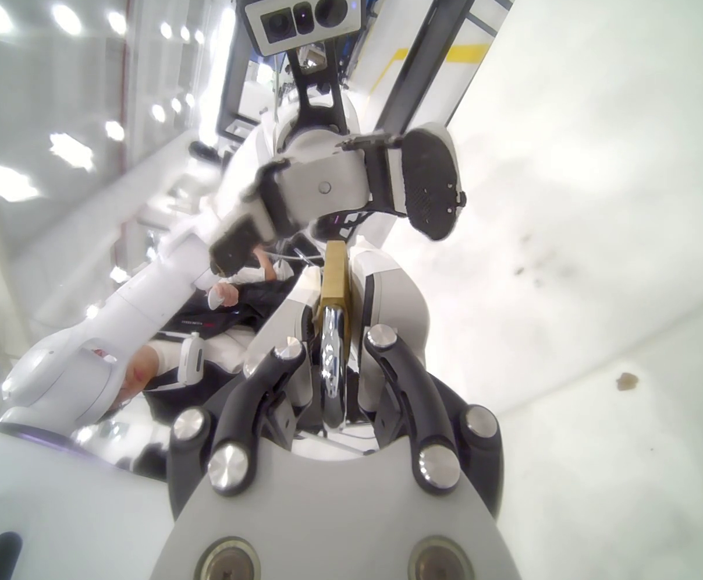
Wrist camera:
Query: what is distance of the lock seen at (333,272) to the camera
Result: Looks like 4.0 inches.
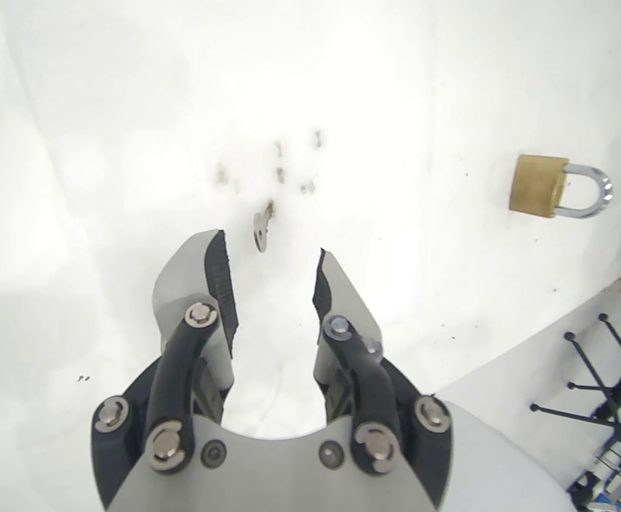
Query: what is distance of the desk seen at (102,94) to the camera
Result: Looks like 4.2 inches.
